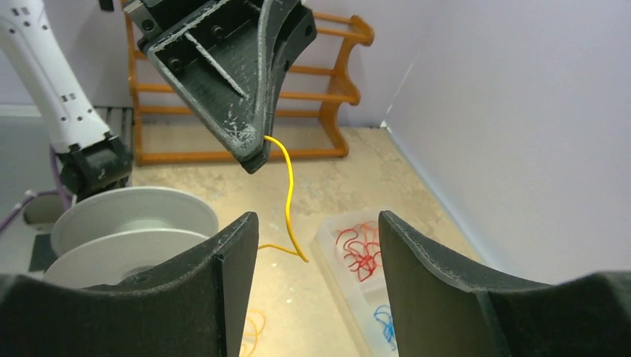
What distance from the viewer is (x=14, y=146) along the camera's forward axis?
23.29 inches

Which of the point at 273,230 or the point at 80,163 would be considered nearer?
the point at 80,163

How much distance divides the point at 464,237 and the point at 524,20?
0.49 meters

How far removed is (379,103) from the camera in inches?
40.73

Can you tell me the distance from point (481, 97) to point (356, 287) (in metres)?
0.54

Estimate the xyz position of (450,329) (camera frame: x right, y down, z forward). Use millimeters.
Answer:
(27, 31, 68)

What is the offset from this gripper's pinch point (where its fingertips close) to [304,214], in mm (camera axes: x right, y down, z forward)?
(-34, 50, 539)

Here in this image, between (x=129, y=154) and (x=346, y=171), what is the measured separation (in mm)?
495

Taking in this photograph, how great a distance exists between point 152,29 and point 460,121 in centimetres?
78.7

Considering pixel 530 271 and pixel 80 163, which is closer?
pixel 80 163

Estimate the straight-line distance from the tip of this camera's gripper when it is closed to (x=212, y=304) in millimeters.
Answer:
72

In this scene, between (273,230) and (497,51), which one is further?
(497,51)

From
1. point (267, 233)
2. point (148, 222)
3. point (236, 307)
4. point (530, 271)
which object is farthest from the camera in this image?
point (530, 271)

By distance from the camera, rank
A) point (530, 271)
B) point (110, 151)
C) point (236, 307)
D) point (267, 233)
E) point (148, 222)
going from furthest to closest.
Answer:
1. point (530, 271)
2. point (267, 233)
3. point (110, 151)
4. point (148, 222)
5. point (236, 307)

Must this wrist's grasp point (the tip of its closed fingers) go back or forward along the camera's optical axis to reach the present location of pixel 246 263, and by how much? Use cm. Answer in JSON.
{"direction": "back", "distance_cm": 2.7}

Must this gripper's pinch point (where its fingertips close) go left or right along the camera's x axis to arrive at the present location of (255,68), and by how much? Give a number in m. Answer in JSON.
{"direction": "left", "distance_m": 0.033}

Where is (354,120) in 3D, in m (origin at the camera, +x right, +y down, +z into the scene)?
(0.107, -0.205, 1.052)

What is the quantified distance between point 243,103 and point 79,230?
1.136ft

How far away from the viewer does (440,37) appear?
2.808 ft

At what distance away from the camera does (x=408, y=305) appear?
0.10 m

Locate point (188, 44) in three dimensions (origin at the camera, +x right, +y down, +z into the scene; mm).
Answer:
(-72, -76, 174)

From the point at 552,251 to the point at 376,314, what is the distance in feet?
1.26

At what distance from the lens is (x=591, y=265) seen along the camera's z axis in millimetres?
579

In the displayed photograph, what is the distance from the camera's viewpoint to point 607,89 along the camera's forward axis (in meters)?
0.54

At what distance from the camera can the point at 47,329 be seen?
0.04 m

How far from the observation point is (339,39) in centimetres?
80.5

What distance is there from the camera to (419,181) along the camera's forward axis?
2.940 ft
